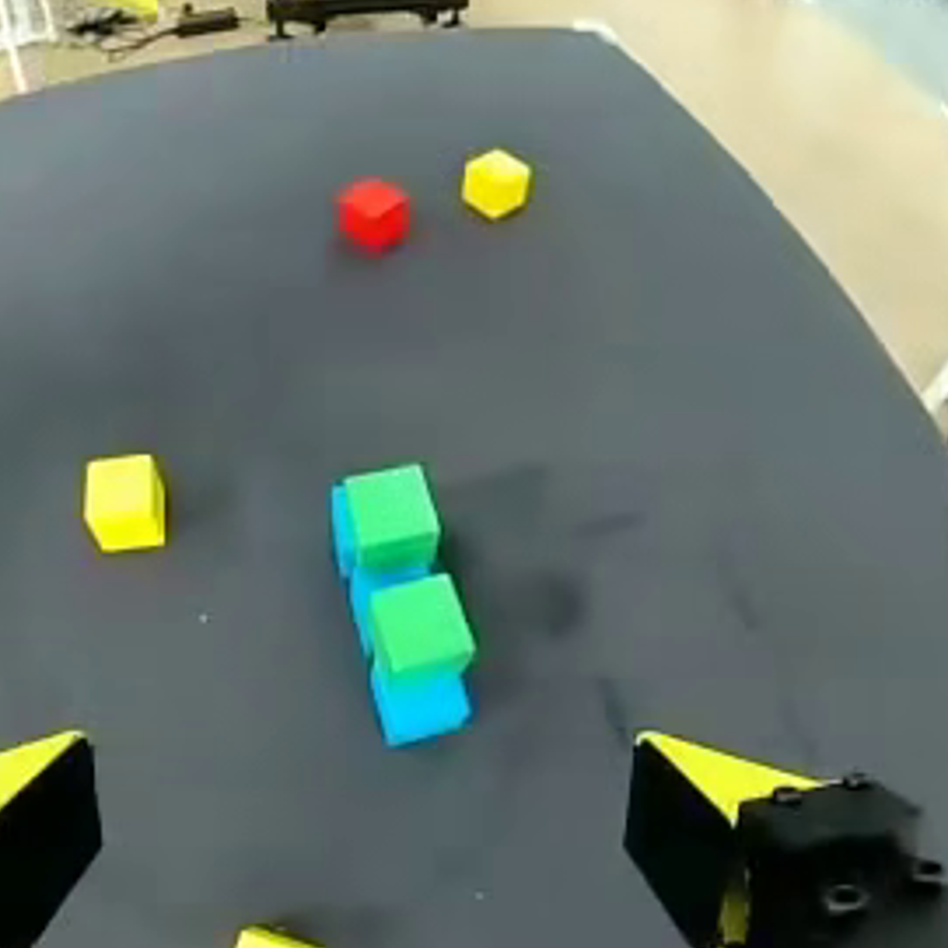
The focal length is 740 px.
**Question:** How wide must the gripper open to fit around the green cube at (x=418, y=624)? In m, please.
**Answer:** about 0.034 meters

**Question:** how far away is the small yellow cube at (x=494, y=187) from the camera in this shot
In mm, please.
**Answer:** about 442 millimeters

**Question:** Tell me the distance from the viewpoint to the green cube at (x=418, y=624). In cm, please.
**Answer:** about 25.0 centimeters

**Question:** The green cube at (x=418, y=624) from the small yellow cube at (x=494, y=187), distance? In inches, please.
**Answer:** about 12.2 inches

